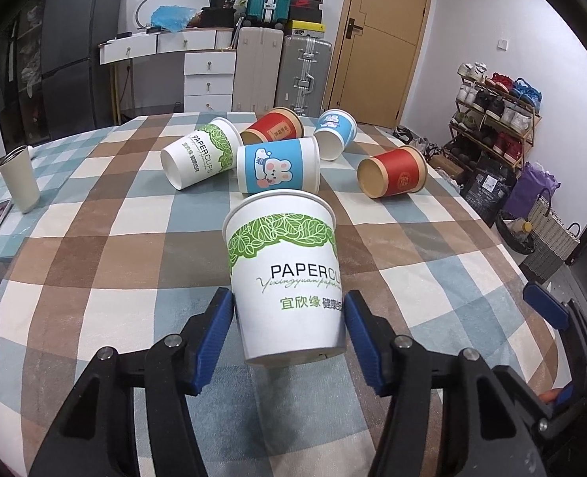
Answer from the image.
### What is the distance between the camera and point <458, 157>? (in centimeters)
I'd estimate 157 centimeters.

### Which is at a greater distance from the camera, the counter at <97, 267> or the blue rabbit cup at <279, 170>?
The blue rabbit cup is the farther one.

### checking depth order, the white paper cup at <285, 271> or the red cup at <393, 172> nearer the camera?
The white paper cup.

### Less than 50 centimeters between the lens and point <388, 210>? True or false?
true

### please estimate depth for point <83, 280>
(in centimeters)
It's about 15 centimeters away.

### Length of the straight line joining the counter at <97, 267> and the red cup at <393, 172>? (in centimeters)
I get 34 centimeters.

